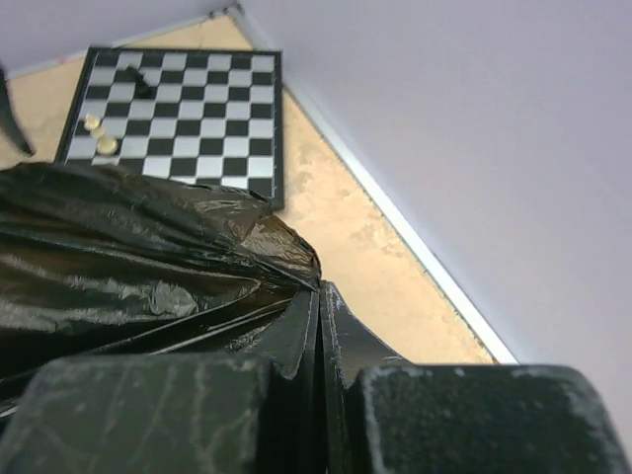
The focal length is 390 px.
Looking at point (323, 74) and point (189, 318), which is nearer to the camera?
point (189, 318)

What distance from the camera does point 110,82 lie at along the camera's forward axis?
0.60 m

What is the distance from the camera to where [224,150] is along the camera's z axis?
1.841 feet

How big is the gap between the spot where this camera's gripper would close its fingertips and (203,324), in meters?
0.05

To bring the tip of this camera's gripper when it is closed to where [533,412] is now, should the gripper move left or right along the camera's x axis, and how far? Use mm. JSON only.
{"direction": "right", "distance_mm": 18}

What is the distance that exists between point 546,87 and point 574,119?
0.113 ft

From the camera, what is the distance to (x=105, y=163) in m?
0.53

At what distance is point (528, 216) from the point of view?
382 millimetres

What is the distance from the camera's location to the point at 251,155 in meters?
0.56

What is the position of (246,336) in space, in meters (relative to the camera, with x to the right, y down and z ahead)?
(-0.030, 0.036, 0.152)

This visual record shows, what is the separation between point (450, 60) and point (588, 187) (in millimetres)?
174

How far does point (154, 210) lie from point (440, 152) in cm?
36.2

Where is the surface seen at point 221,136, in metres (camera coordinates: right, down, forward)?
(-0.151, -0.157, 0.572)

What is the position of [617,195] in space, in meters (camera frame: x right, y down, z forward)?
(0.229, -0.037, 0.298)

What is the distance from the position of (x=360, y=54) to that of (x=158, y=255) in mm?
434

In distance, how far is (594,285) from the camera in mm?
351

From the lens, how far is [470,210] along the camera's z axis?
45.2cm

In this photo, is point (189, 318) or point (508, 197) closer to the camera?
point (189, 318)

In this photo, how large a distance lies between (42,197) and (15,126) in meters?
0.07

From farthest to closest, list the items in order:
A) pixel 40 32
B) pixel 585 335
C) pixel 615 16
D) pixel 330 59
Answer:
pixel 40 32
pixel 330 59
pixel 585 335
pixel 615 16

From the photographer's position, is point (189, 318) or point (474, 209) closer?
point (189, 318)

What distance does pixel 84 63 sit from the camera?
24.13 inches

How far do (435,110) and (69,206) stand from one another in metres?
0.37

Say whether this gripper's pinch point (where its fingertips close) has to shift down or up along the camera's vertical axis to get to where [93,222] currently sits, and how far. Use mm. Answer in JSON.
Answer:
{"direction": "up", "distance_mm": 27}

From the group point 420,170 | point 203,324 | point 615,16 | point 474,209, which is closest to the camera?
point 203,324

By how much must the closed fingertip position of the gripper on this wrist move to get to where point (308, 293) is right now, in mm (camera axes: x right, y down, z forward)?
(-4, -1, -22)

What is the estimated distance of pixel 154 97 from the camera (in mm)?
594
